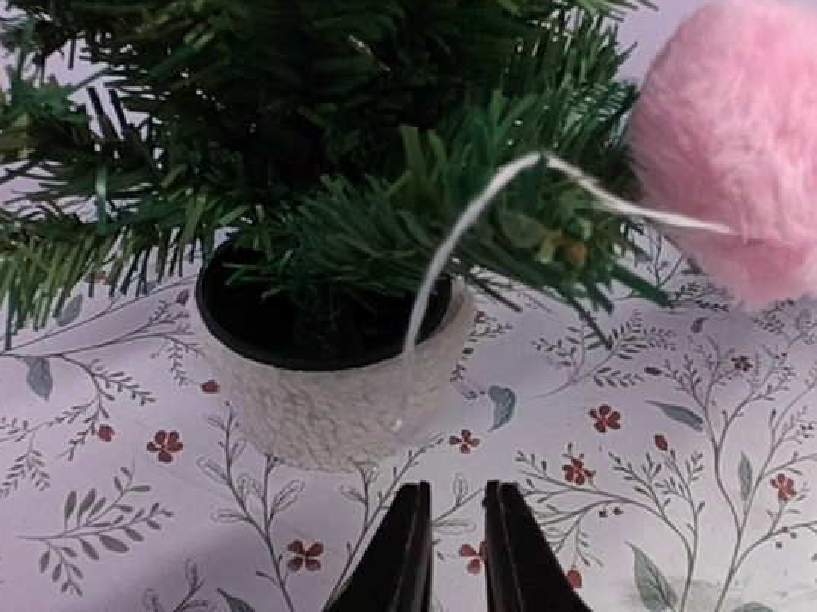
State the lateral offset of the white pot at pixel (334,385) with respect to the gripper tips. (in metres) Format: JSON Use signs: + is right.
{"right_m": -0.039}
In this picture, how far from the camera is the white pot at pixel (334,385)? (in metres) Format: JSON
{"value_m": 0.153}
